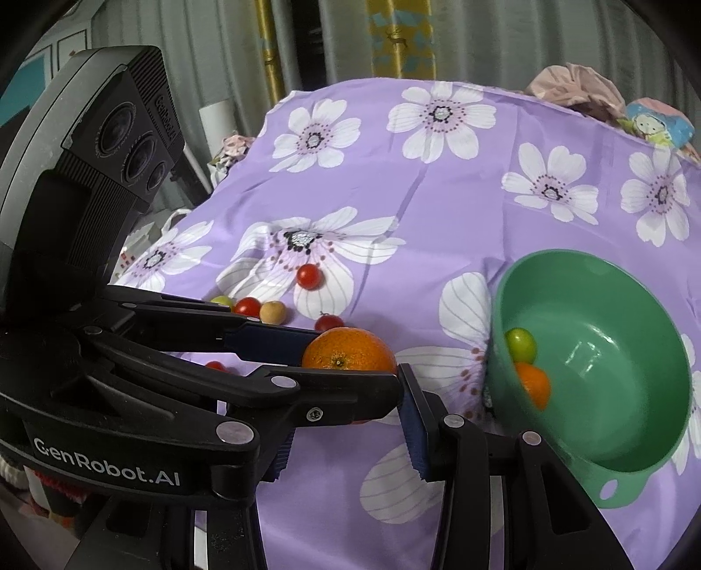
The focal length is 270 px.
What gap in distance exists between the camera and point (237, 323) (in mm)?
118

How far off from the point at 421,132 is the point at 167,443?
0.64m

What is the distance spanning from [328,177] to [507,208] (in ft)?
1.19

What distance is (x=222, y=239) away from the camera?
0.41m

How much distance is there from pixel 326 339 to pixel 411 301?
164 millimetres

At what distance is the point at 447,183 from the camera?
46.5 cm

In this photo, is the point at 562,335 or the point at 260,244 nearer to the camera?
the point at 562,335

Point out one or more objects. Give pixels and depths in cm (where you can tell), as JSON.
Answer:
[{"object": "green fruit", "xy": [522, 344], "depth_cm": 17.2}, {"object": "small orange", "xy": [532, 386], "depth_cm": 14.2}, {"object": "bowl", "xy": [614, 351]}]

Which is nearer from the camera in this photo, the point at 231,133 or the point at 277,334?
the point at 277,334

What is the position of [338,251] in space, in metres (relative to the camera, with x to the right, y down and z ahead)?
(-0.012, -0.056, 0.306)

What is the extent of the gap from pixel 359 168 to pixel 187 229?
0.39 metres

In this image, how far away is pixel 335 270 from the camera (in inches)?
12.00

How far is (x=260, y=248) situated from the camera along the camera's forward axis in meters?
0.33

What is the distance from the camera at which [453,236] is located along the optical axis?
1.077ft

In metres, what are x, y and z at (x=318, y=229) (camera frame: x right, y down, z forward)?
(-0.043, -0.100, 0.374)

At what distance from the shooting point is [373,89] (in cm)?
51.7

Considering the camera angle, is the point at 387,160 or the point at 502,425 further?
the point at 387,160

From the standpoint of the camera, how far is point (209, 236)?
0.42 m
